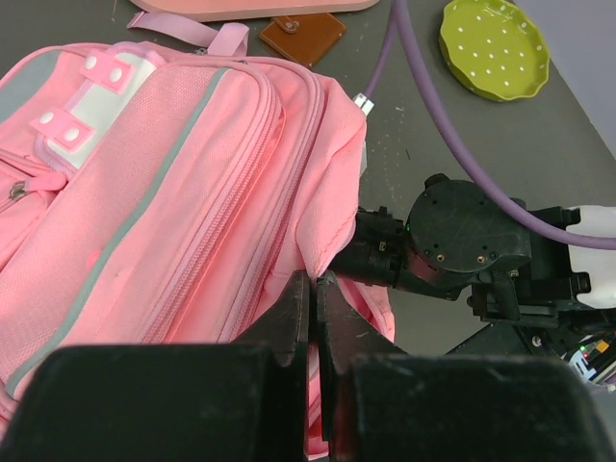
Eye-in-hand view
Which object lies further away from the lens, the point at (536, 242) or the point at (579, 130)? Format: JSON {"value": "point at (579, 130)"}
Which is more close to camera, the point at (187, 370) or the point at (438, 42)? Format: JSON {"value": "point at (187, 370)"}
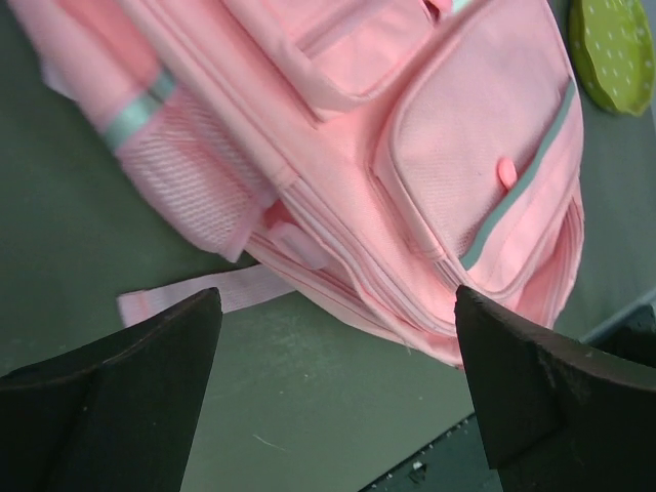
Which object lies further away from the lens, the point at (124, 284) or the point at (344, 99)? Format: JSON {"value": "point at (124, 284)"}
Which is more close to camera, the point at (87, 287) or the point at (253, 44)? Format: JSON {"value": "point at (253, 44)"}
